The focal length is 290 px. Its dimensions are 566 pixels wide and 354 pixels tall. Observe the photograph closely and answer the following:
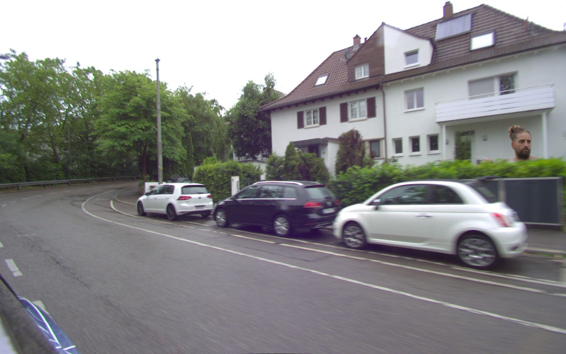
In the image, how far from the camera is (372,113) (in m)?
19.3

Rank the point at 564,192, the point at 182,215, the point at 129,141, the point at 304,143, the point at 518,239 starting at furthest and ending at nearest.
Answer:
the point at 129,141
the point at 304,143
the point at 182,215
the point at 564,192
the point at 518,239

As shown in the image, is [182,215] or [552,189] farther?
[182,215]

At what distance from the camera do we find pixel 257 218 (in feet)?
27.5

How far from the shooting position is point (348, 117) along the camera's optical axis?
20350 mm

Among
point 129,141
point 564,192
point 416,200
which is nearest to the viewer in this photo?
point 416,200

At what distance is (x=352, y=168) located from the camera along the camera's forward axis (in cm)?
1311

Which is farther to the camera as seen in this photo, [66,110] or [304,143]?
[66,110]

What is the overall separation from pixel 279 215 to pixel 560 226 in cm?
686

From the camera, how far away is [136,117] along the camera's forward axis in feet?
78.8

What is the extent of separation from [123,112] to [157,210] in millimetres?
15556

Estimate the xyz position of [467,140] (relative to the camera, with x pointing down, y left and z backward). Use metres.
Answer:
(-1.87, -10.42, -16.19)

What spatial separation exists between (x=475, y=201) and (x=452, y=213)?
41cm

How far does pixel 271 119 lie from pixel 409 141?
1109 cm

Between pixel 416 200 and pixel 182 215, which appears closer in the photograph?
pixel 416 200

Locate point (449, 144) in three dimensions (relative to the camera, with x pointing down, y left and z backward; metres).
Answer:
(-1.74, -9.62, -16.54)

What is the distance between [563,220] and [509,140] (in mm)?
9984

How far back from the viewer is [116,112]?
2370cm

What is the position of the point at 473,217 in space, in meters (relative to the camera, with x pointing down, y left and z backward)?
(0.68, -3.29, -4.97)

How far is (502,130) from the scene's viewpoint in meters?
15.1

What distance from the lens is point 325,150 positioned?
19.4 m

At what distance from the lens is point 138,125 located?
24.0 metres

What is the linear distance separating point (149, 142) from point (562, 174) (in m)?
25.0
